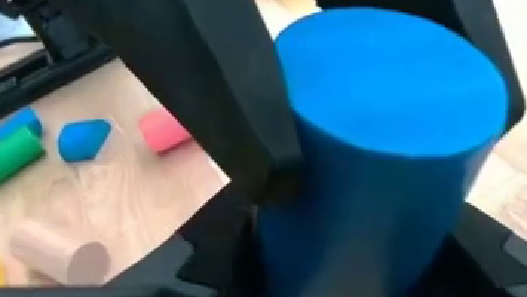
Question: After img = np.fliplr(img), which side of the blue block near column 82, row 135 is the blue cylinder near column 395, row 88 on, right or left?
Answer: left

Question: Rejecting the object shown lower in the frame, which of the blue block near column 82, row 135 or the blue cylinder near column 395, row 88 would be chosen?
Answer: the blue cylinder

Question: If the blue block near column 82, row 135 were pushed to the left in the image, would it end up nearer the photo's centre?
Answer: no

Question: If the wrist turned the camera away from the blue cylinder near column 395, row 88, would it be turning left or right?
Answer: left

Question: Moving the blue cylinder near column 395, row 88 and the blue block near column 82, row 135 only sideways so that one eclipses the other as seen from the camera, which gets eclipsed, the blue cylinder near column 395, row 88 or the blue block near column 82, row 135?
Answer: the blue block

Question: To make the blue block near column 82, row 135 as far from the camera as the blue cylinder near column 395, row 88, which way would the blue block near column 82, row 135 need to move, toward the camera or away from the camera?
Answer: toward the camera

